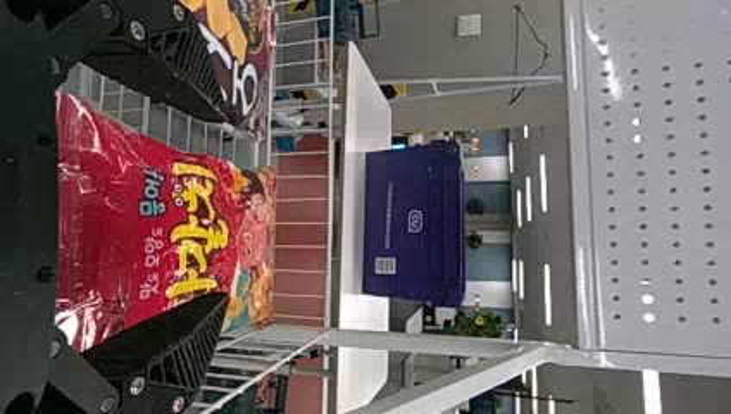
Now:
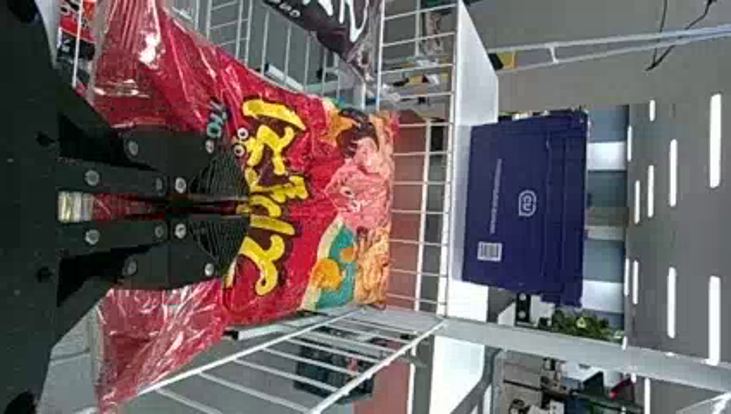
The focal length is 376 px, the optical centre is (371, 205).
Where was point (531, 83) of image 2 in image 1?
[421, 110]
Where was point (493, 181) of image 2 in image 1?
[387, 203]
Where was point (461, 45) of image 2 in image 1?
[353, 82]
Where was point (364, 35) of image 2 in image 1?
[254, 108]
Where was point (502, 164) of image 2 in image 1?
[393, 187]
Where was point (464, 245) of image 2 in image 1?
[363, 262]
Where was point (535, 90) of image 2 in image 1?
[425, 116]
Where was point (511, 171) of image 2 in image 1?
[401, 193]
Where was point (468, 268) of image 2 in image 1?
[367, 282]
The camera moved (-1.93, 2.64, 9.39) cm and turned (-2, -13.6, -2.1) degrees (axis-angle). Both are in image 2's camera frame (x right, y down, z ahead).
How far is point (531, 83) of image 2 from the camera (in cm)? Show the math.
In image 1: (421, 110)
Lens distortion: small
Corrected for the turn = (421, 110) rotated by (2, 13.6, 2.1) degrees = (522, 93)
Disparity in y = 93 − 83 = 10 px
Pixels from centre = 93 − 205 = -112 px
Depth = (focal length × move down − pixels from centre × move ahead) / disparity = (376 × 2.64 − (-112) × 9.39) / 10 = (992.64 − (-1051.68)) / 10 = 2044.32 / 10 = 204.4 cm
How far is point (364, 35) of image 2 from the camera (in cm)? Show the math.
In image 1: (254, 108)
Lens distortion: small
Corrected for the turn = (254, 108) rotated by (2, 13.6, 2.1) degrees = (350, 96)
Disparity in y = 96 − 35 = 61 px
Pixels from centre = 96 − 205 = -109 px
Depth = (focal length × move down − pixels from centre × move ahead) / disparity = (376 × 2.64 − (-109) × 9.39) / 61 = (992.64 − (-1023.51)) / 61 = 2016.15 / 61 = 33.1 cm
